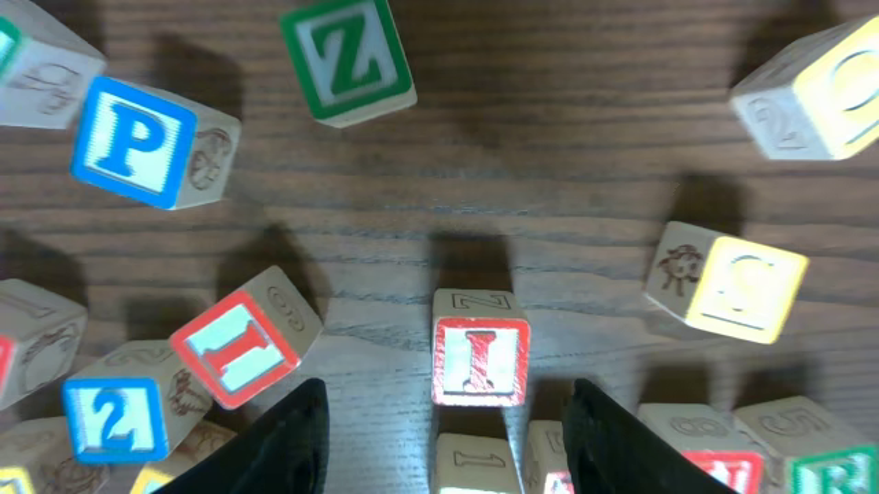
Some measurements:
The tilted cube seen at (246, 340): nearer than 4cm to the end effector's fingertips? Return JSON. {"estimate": false}
